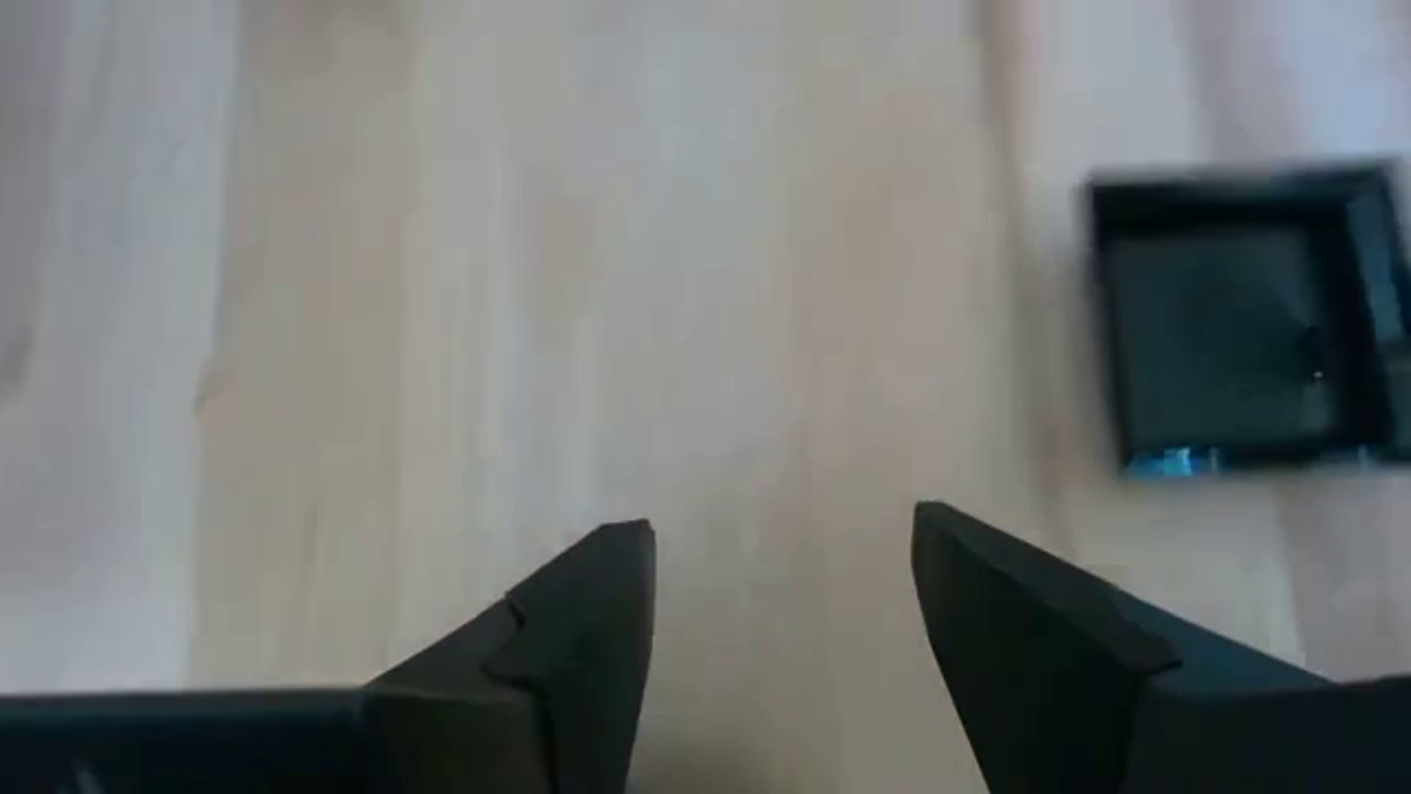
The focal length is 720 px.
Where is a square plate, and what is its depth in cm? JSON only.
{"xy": [1246, 320], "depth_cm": 14.3}
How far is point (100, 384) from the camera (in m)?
0.165
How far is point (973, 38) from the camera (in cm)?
16.9
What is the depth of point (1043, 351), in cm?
15.2
